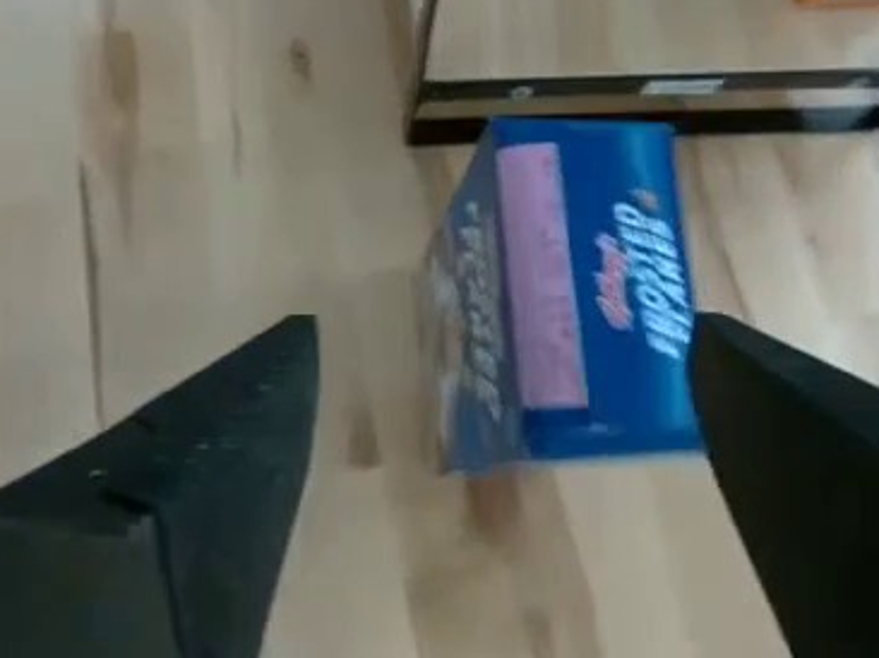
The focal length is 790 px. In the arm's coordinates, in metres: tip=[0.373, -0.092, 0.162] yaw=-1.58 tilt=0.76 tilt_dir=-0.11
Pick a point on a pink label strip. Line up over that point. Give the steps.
Pink label strip: pixel (541, 286)
Spot straight below the gripper: (454, 444)
Gap right in the picture ≈ 0.012 m
Gap up in the picture ≈ 0.024 m
Picture right, in the arm's axes = (cos(yaw), sin(yaw)) = (cos(-1.58), sin(-1.58)) = (-0.009, -1.000)
Picture up, in the arm's axes = (-sin(yaw), cos(yaw)) = (1.000, -0.009)
Move = gap right · picture right + gap up · picture up = 0.012 · (-0.009, -1.000) + 0.024 · (1.000, -0.009) = (0.024, -0.012) m
New position = tip + move = (0.373, -0.092) + (0.024, -0.012) = (0.397, -0.104) m
Length of the move = √(0.024² + (-0.012)²) = 0.027 m
Lined up before the move (within 0.02 m)? 0.027 ≥ 0.02, so no
